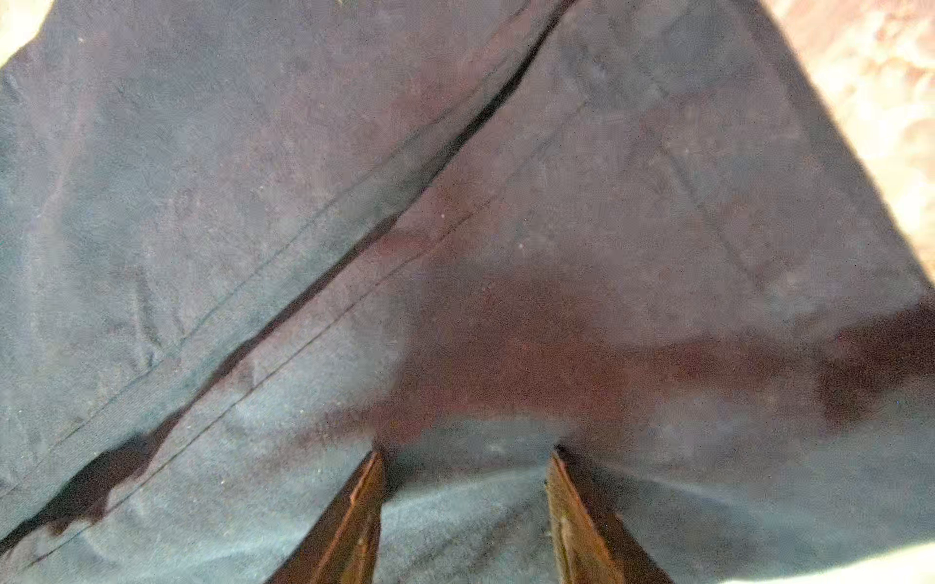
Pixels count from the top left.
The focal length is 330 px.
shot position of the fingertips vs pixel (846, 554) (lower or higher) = higher
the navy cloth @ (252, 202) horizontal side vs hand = left
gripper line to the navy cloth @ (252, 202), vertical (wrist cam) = up: 6.2 cm
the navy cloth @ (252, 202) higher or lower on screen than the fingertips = higher
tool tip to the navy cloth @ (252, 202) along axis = 5.1 cm
